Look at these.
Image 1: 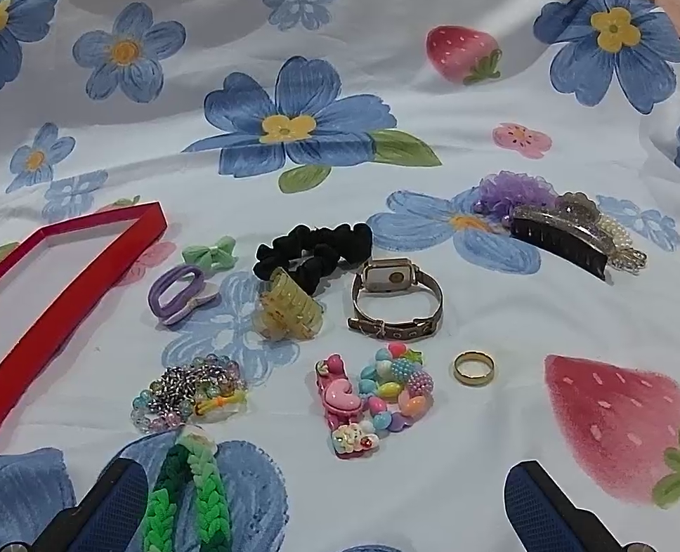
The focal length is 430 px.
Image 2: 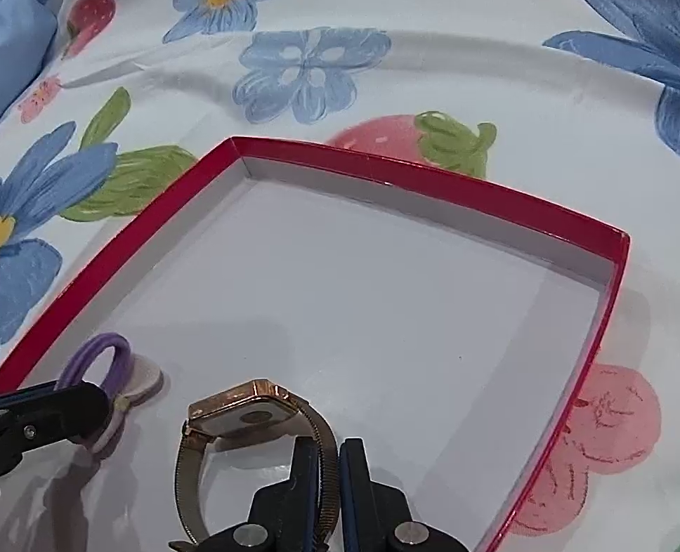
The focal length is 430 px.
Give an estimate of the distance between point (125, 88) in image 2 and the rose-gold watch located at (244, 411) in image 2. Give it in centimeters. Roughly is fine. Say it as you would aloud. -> thirty-five centimetres
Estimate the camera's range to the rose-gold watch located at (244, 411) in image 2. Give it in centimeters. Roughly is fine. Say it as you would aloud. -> thirteen centimetres
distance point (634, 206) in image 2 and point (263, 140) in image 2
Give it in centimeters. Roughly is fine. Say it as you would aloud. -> nineteen centimetres
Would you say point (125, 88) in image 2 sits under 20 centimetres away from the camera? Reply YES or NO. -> NO
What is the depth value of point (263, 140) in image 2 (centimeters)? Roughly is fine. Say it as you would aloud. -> twenty-three centimetres
